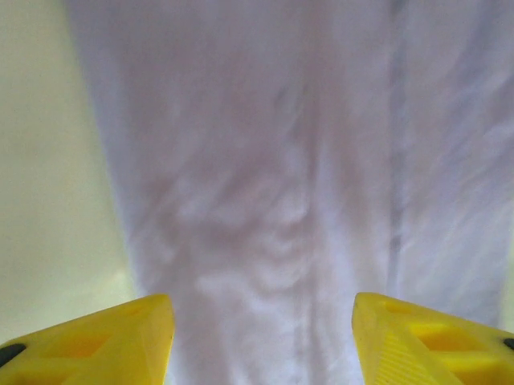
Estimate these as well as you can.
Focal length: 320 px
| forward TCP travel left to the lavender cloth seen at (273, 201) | 3.2 in |
